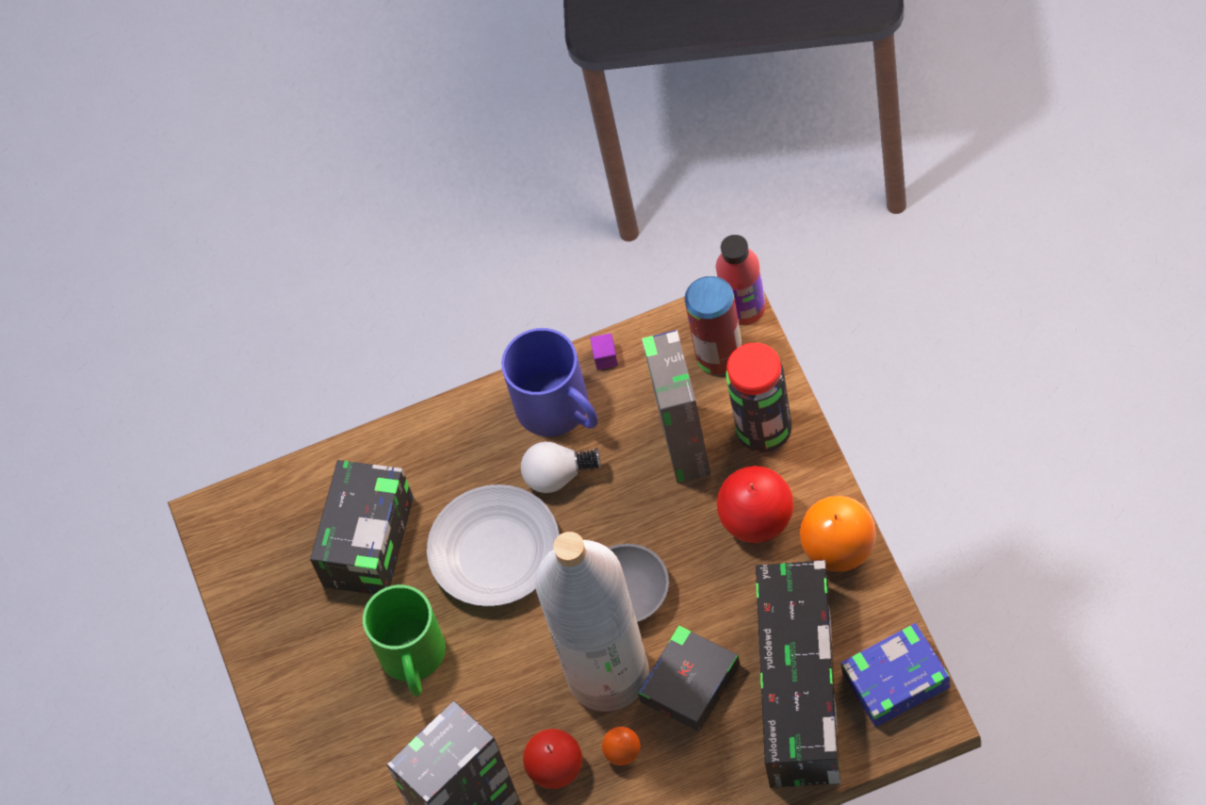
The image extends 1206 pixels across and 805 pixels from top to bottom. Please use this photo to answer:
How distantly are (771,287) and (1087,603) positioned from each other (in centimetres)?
64.8

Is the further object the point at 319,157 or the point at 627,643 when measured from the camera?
the point at 319,157

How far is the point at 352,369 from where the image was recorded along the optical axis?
4393 mm

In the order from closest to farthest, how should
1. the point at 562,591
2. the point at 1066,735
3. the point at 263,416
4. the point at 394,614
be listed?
the point at 562,591
the point at 394,614
the point at 1066,735
the point at 263,416

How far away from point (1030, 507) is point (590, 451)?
0.970m

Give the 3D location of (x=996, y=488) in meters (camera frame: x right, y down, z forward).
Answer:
(0.526, 0.115, 4.181)

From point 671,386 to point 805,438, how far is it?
8.46 inches

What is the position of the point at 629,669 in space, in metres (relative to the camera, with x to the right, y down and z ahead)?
(0.028, 0.276, 3.224)

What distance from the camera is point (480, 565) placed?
3.381 metres

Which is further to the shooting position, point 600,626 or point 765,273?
point 765,273

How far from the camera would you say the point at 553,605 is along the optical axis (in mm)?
3083

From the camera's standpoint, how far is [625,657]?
319.4 centimetres

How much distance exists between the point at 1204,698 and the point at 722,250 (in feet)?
3.433

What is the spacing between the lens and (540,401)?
132.95 inches

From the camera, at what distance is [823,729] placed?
10.410ft

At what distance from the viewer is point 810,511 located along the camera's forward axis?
329.8 centimetres

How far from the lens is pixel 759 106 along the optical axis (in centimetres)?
451.7

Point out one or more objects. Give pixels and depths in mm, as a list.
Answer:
- bottle (741, 278): 3402 mm
